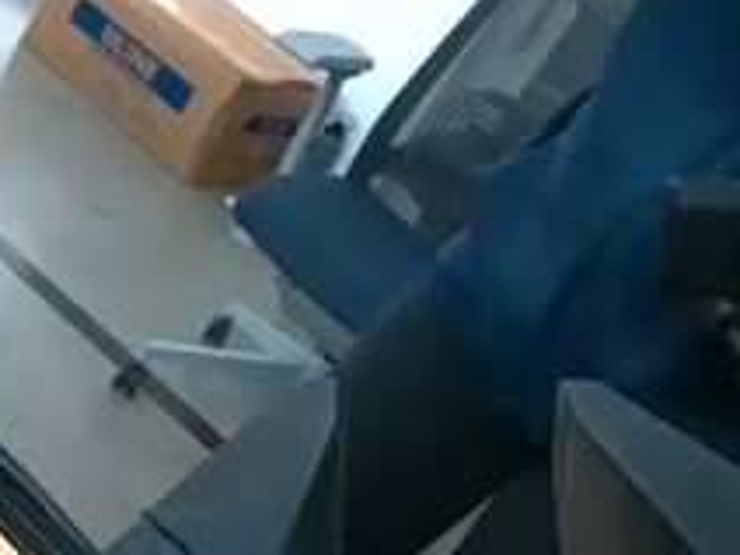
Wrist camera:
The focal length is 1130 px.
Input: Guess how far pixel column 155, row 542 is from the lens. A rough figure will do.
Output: 7 cm
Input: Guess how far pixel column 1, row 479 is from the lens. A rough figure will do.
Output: 40 cm
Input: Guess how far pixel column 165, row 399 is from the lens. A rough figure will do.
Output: 212 cm
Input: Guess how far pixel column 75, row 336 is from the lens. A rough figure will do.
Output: 213 cm
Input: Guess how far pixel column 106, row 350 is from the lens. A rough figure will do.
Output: 215 cm
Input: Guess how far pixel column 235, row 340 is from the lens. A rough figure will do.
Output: 239 cm
